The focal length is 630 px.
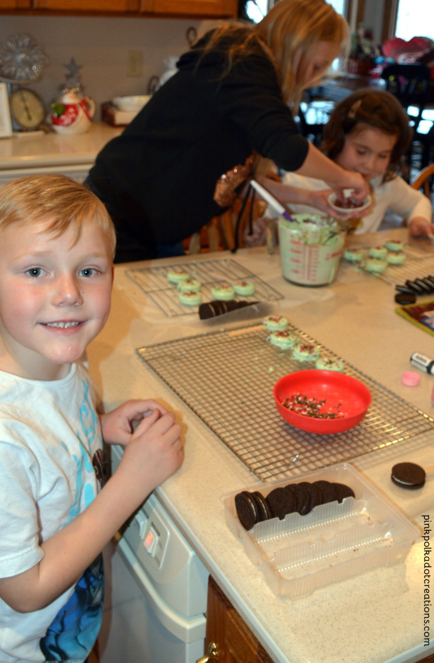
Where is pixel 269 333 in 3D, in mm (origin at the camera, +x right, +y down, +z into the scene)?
(104, 3, 1248)

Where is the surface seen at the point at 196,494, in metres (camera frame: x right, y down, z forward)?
(-0.03, 0.21, 0.82)

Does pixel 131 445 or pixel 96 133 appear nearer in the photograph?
pixel 131 445

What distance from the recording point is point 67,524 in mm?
837

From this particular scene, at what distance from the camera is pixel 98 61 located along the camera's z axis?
9.84ft

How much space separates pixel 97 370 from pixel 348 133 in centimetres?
130

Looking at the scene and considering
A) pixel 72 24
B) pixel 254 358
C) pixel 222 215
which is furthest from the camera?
pixel 72 24

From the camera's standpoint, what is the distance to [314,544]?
2.38ft

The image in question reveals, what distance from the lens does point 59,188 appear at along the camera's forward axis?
78cm

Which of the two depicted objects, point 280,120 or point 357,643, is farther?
point 280,120

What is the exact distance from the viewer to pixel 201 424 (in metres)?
0.96

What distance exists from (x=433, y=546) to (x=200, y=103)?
1.24m

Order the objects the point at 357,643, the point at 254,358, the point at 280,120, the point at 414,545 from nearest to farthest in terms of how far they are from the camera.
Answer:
1. the point at 357,643
2. the point at 414,545
3. the point at 254,358
4. the point at 280,120

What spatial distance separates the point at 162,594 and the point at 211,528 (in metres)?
0.18

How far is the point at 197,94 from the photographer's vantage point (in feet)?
5.25

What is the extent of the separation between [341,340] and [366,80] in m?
4.89

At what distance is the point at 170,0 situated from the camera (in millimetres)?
2717

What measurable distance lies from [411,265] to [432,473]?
90cm

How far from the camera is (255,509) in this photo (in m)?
0.73

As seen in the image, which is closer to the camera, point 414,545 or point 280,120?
point 414,545

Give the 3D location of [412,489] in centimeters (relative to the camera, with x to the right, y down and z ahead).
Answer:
(26, 21, 83)

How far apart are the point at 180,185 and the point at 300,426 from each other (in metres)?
0.97

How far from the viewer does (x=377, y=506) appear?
0.78 metres
